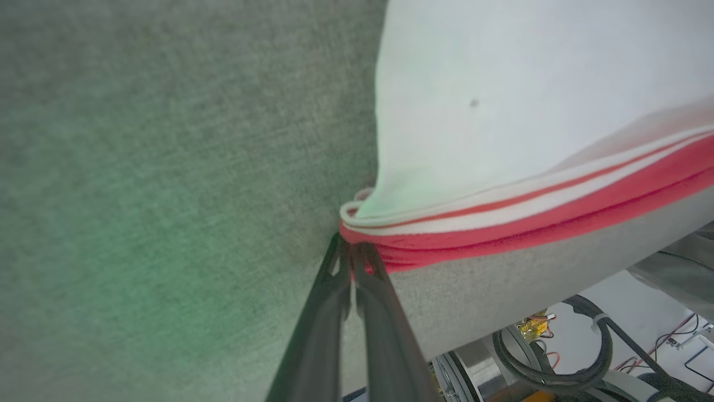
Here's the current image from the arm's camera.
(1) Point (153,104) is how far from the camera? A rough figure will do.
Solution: approximately 6 centimetres
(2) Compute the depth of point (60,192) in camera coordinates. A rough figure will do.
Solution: approximately 6 centimetres
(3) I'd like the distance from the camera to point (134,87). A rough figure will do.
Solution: approximately 6 centimetres
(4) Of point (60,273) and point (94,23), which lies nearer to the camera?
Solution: point (94,23)
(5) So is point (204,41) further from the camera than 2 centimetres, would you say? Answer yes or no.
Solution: yes
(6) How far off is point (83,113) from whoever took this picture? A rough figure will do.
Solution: approximately 5 centimetres
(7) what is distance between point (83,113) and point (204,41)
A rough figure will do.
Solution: approximately 3 centimetres
